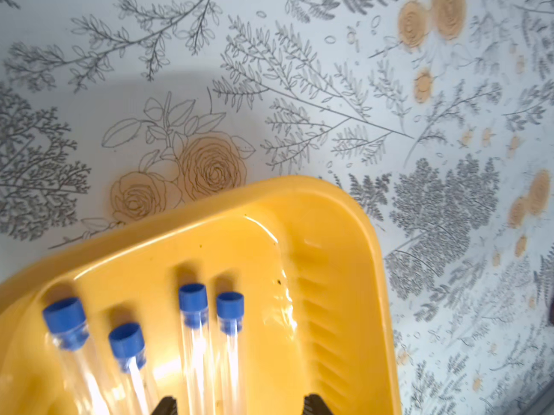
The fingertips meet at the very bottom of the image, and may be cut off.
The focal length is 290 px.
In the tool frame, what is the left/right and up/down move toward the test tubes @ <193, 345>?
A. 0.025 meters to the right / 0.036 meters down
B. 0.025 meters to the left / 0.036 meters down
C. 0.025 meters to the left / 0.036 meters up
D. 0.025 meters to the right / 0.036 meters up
B
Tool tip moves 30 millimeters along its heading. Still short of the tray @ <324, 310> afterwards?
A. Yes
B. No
A
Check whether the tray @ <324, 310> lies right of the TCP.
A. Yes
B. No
A
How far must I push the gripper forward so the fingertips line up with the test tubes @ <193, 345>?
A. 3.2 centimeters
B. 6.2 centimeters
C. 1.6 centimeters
B
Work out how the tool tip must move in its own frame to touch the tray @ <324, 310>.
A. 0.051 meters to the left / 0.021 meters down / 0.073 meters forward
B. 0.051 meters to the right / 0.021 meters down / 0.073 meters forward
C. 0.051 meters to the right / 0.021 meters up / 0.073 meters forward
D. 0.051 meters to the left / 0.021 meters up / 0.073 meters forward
B
